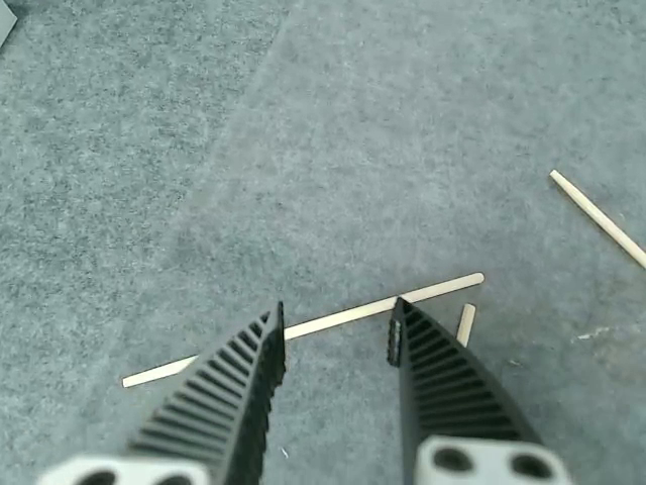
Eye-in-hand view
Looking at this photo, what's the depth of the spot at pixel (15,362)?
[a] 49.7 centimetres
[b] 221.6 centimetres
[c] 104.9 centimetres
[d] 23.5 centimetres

[d] 23.5 centimetres

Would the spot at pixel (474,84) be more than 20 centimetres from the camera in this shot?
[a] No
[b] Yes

[b] Yes

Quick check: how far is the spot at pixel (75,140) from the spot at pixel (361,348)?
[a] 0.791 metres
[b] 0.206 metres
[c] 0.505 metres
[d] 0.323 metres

[b] 0.206 metres

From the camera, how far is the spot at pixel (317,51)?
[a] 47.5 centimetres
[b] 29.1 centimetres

[b] 29.1 centimetres

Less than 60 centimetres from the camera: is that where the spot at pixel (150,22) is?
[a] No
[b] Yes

[b] Yes

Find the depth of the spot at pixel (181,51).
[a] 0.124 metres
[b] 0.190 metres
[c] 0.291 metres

[c] 0.291 metres

